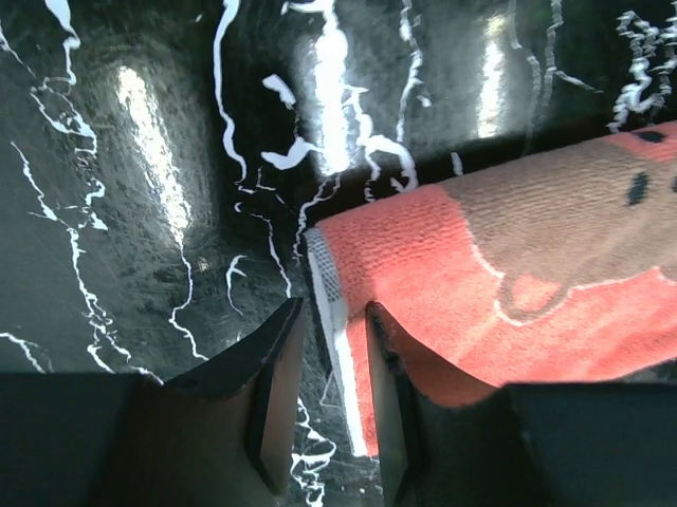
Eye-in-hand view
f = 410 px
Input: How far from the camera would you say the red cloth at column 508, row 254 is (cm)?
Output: Around 15 cm
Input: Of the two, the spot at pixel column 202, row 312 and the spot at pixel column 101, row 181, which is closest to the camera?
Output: The spot at pixel column 101, row 181
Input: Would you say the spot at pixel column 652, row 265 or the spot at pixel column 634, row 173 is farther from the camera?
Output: The spot at pixel column 652, row 265
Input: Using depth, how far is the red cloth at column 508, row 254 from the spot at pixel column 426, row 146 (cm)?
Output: Around 5 cm
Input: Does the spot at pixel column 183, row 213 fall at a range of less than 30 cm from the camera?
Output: Yes
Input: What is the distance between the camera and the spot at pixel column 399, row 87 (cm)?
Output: Around 13 cm
